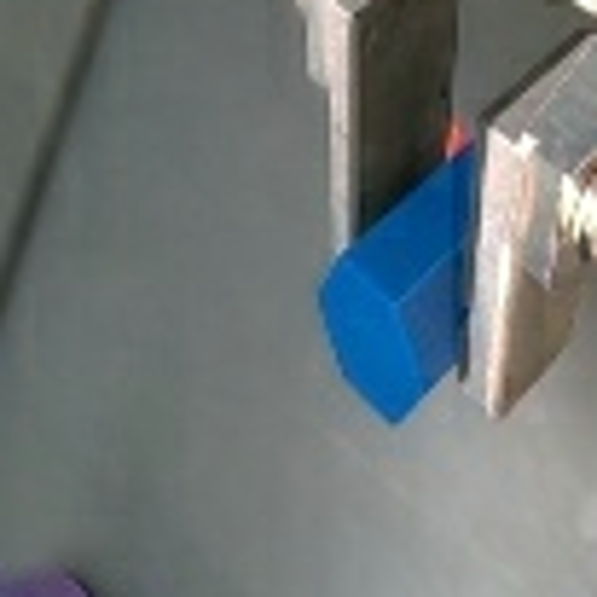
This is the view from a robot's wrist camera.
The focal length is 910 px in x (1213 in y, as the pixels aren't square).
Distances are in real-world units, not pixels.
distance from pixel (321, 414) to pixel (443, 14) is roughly twenty-one centimetres
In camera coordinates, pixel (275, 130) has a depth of thirty-six centimetres.
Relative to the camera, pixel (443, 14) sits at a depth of fourteen centimetres.
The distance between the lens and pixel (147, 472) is thirty-eight centimetres.
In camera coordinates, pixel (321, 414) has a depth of thirty-five centimetres.
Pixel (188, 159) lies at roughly thirty-eight centimetres from the camera.
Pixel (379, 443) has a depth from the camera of thirty-four centimetres.
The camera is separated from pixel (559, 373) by thirty-one centimetres.
